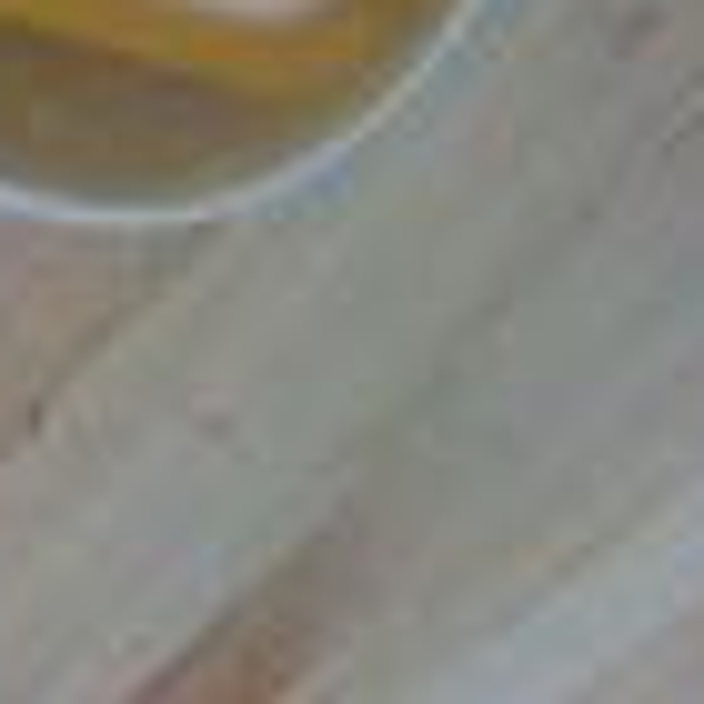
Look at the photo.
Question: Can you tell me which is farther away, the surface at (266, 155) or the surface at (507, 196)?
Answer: The surface at (507, 196) sits farther back.

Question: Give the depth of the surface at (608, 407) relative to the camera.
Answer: 28.1 cm.

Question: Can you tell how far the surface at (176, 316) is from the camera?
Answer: It's roughly 25.0 cm from the lens.

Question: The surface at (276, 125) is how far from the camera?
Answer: It's about 17.8 cm away.

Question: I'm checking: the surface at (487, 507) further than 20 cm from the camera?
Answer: yes

